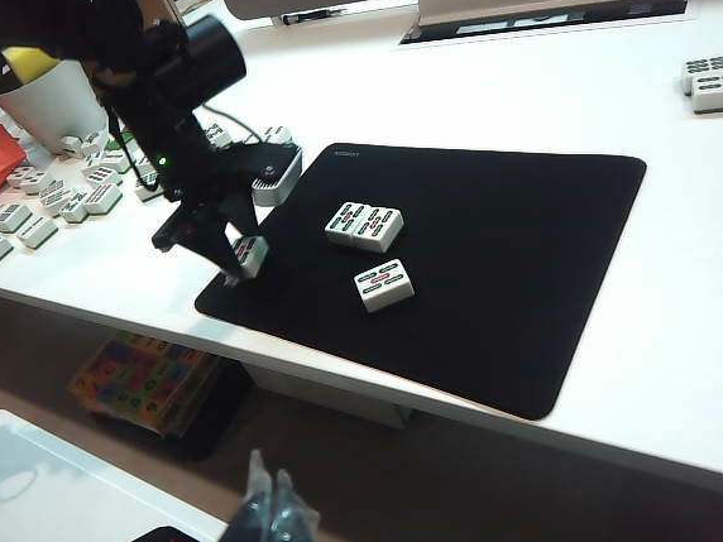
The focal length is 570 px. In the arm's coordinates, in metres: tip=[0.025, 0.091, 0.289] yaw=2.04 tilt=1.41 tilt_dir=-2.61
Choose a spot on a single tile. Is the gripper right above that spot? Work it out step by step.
Single tile: pixel (383, 284)
Where the gripper would land: below the image
Error right in the image ≈ -0.034 m
Error up in the image ≈ 0.312 m
Image right, in the arm's axes = (cos(yaw), sin(yaw)) = (cos(2.04), sin(2.04)) = (-0.452, 0.892)
Image up, in the arm's axes = (-sin(yaw), cos(yaw)) = (-0.892, -0.452)
Move = error right × image right + error up × image up = -0.034 × (-0.452, 0.892) + 0.312 × (-0.892, -0.452) = (-0.263, -0.171) m
New position = tip + move = (0.025, 0.091) + (-0.263, -0.171) = (-0.238, -0.080) m
Length of the move = √((-0.263)² + (-0.171)²) = 0.314 m
Lined up (within 0.02 m)? 0.314 ≥ 0.02, so no
